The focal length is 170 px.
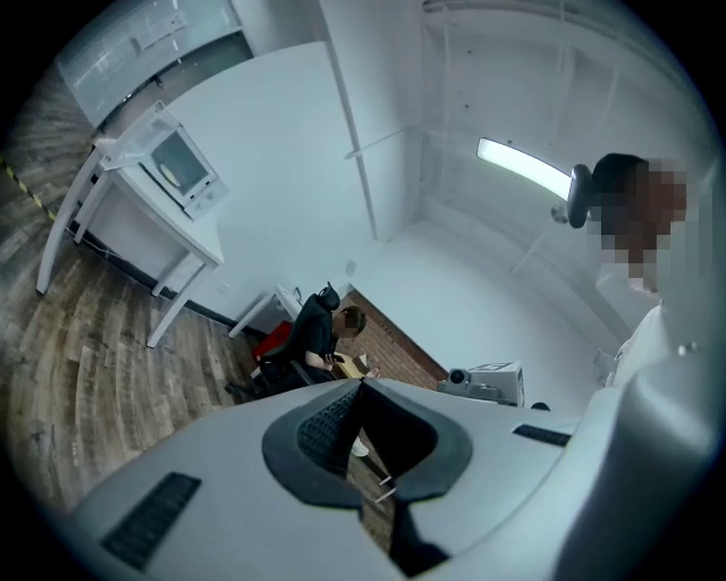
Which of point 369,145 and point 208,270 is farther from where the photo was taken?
point 369,145

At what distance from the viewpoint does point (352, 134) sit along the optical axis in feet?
4.137

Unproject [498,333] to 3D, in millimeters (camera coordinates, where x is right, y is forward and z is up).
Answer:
(1700, 1794, -492)

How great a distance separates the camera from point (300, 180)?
129.5 centimetres

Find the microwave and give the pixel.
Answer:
(174, 168)

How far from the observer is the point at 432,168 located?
2002 mm

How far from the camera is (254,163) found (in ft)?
3.183

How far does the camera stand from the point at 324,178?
4.662 feet

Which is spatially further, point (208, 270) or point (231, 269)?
point (231, 269)

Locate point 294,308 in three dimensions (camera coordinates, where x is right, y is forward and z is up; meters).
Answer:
(-0.683, 1.658, -0.144)

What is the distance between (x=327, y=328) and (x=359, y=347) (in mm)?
983

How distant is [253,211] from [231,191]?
0.244 m

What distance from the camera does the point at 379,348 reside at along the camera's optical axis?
211.9cm

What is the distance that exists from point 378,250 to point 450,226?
4.074 ft

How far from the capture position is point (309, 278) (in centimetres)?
213.2

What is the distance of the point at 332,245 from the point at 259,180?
1107mm

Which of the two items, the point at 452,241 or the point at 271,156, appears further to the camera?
the point at 452,241

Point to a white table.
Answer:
[170, 232]

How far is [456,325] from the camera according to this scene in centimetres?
195.8
